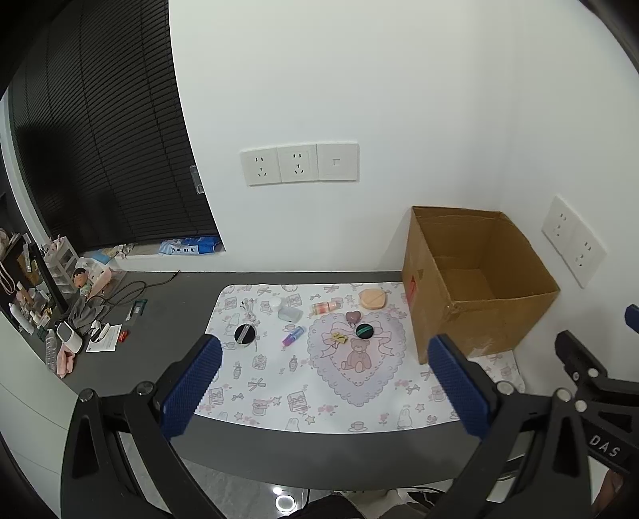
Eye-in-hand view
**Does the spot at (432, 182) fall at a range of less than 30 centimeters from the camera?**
nope

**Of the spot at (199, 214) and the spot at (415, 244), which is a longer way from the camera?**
spot at (199, 214)

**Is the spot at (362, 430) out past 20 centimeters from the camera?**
yep

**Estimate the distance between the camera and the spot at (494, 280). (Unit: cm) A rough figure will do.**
57

